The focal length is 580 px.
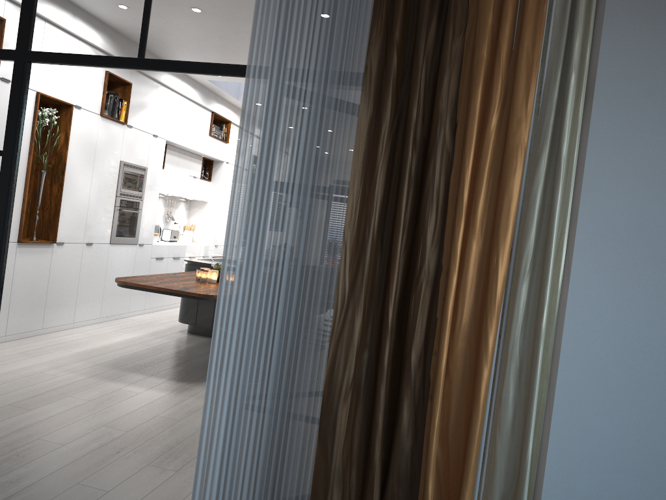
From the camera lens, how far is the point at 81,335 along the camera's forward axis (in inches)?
241

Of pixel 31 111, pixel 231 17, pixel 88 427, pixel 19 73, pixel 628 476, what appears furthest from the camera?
pixel 31 111

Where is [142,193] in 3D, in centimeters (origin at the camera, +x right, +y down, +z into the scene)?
(-245, -53, 743)

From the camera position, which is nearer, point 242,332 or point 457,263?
point 457,263

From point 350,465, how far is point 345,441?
0.11 metres

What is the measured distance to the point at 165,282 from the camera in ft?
16.9

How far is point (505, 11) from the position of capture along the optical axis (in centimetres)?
216

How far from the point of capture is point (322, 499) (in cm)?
211

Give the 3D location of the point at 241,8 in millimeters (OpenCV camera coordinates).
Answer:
(-431, -1066, 2720)

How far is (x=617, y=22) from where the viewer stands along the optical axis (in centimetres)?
216

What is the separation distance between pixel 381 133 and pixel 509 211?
554mm

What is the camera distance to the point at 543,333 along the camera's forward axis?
6.73 feet

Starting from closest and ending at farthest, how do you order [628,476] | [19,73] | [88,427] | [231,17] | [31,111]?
[628,476], [231,17], [19,73], [88,427], [31,111]

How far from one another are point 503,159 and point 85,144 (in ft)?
17.4

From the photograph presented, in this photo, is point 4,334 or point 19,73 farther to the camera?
point 4,334

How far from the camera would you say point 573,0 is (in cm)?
215

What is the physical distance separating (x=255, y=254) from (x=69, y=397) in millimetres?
2606

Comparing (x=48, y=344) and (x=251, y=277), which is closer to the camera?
(x=251, y=277)

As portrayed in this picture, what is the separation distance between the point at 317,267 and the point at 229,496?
1.02 metres

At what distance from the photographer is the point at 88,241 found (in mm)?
6500

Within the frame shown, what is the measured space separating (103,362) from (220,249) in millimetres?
4946

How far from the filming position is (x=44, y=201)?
5963 mm

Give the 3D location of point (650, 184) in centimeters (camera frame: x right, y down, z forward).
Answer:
(117, -18, 212)
